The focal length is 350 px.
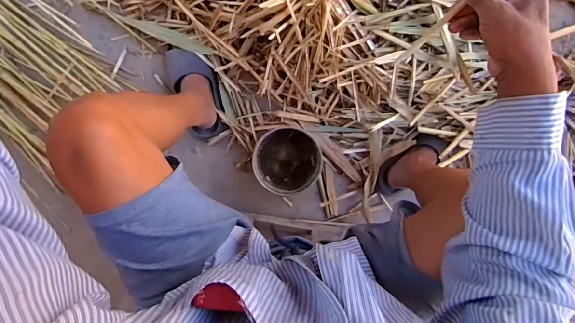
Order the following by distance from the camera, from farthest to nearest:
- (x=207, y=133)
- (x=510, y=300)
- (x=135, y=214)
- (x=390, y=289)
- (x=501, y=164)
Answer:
(x=207, y=133) → (x=390, y=289) → (x=135, y=214) → (x=501, y=164) → (x=510, y=300)

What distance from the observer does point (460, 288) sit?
402 millimetres

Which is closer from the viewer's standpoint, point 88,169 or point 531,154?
point 531,154

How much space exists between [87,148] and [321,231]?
2.021 feet

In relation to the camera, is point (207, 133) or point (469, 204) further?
point (207, 133)

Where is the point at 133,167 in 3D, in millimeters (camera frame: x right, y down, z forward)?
(-200, 8, 459)

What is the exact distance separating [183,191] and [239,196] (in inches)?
15.64

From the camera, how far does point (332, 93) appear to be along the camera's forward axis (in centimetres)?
84.5

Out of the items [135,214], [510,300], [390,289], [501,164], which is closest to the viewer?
[510,300]

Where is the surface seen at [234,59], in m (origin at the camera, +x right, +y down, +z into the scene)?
(-0.118, -0.228, 0.792)

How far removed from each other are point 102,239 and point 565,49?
1.092m

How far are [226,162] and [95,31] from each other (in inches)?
17.39

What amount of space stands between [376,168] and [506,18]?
0.554m

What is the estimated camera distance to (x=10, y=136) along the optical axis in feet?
2.850

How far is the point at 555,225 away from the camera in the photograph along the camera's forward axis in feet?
1.160

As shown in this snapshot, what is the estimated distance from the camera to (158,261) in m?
0.482

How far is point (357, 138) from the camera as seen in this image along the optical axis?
2.923 feet

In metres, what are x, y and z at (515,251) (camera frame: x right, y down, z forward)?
(0.238, 0.094, 0.369)

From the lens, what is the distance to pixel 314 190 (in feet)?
3.017

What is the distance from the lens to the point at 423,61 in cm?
82.8

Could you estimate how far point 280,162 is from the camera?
2.902ft

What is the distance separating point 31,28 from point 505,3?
95.4cm
